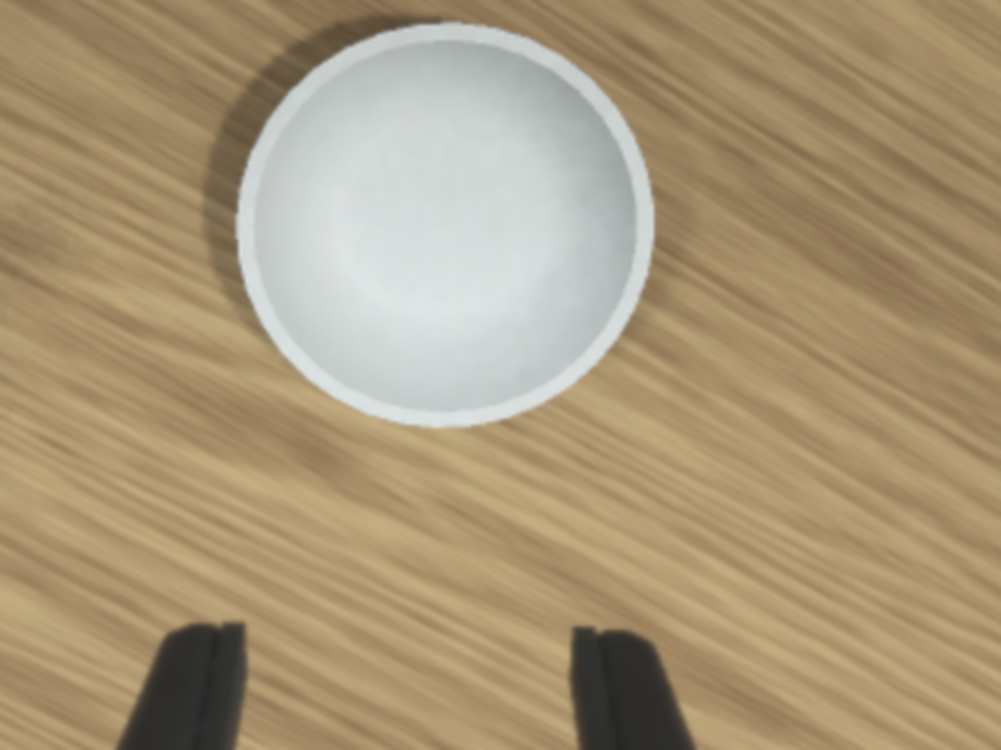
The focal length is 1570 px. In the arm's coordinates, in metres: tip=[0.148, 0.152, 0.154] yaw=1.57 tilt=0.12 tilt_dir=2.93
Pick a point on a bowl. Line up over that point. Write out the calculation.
Bowl: at (444, 224)
Going straight down, the gripper lands at: (388, 175)
Gap right in the image ~ 0.011 m
Gap up in the image ~ -0.009 m
Image right, in the arm's axes = (cos(yaw), sin(yaw)) = (cos(1.57), sin(1.57)) = (0.001, 1.000)
Image up, in the arm's axes = (-sin(yaw), cos(yaw)) = (-1.000, 0.001)
Move = gap right * image right + gap up * image up = 0.011 * (0.001, 1.000) + (-0.009) * (-1.000, 0.001) = (0.009, 0.011) m
Target = tip + move = (0.148, 0.152) + (0.009, 0.011) = (0.157, 0.163) m
Distance to move = sqrt(0.009**2 + 0.011**2) = 0.014 m
Lined up before moving (within 0.02 m)? 0.014 < 0.02, so yes
